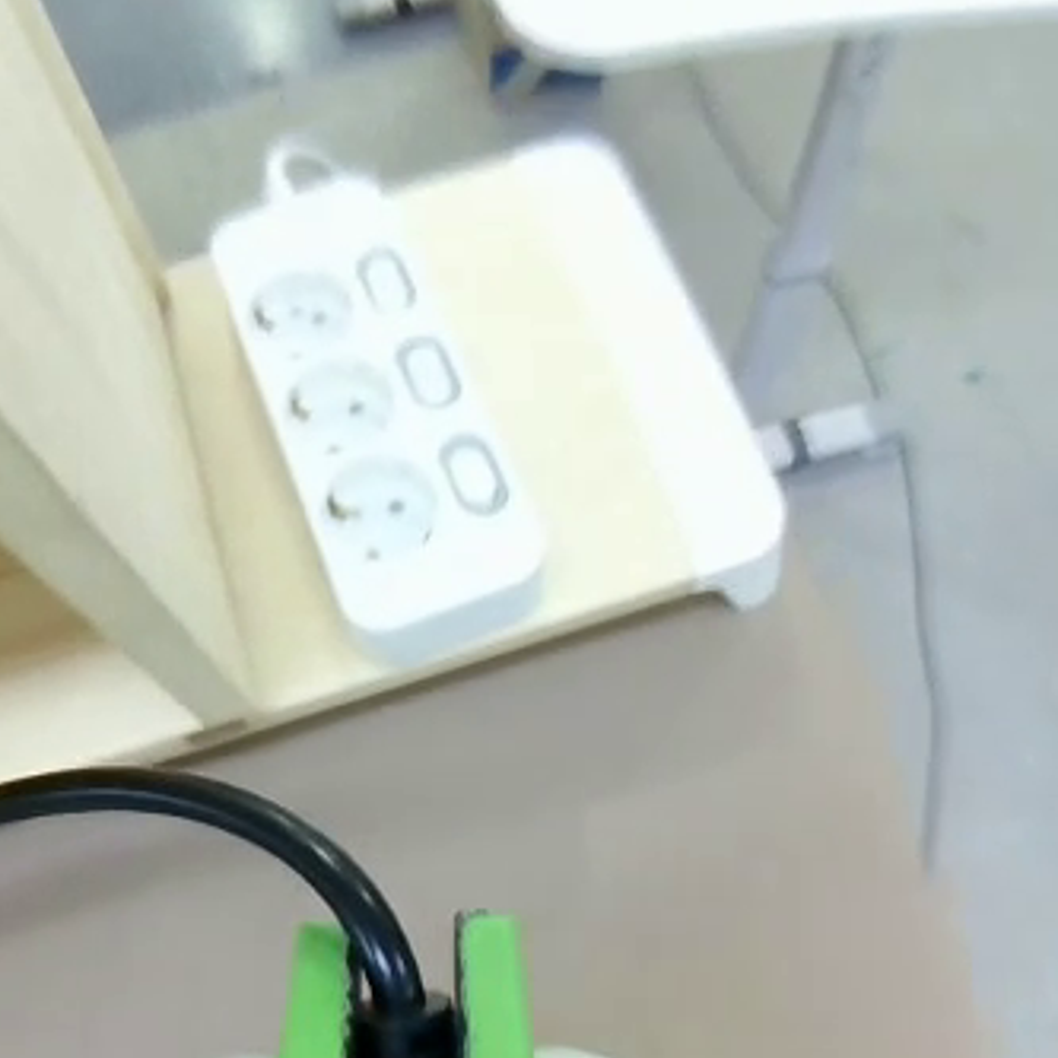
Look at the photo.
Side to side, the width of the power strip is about 67 mm.
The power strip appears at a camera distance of 379 mm.
